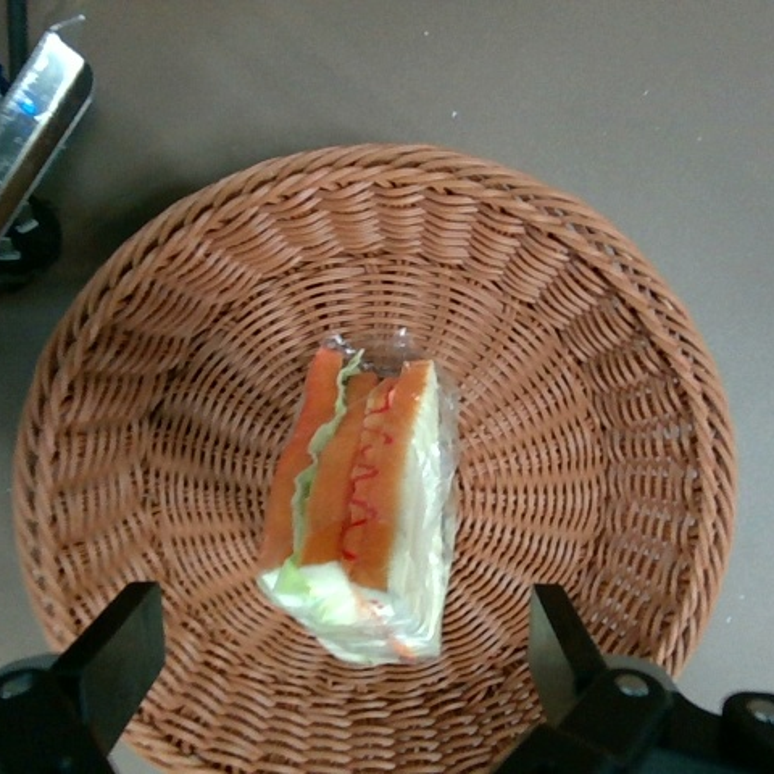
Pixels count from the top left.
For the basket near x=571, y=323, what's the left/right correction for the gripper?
Right 9 centimeters
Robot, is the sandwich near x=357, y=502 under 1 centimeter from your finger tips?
No
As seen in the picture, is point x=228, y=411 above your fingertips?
Yes
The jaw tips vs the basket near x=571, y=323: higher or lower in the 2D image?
Lower
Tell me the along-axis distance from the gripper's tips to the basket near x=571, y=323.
12 centimeters
